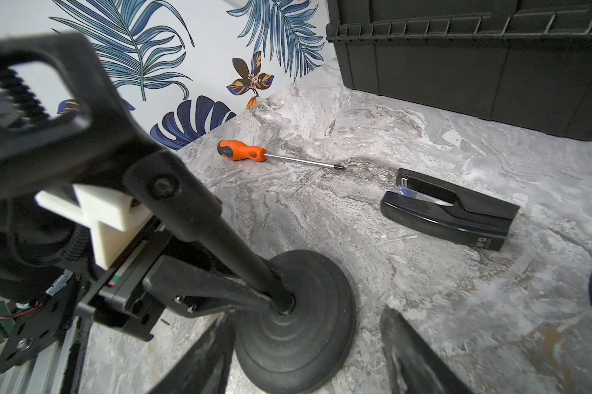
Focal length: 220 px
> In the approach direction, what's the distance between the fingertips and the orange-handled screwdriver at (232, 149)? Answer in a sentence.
That'd be 33.3cm.
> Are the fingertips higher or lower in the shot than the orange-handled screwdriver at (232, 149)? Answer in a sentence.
In the shot, the fingertips appear lower than the orange-handled screwdriver at (232, 149).
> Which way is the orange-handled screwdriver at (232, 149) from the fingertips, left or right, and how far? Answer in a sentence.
I'd say 14.4cm left.
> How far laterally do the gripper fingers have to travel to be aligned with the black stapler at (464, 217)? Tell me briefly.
From here, 12.8cm right.
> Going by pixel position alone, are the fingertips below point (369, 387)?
No.
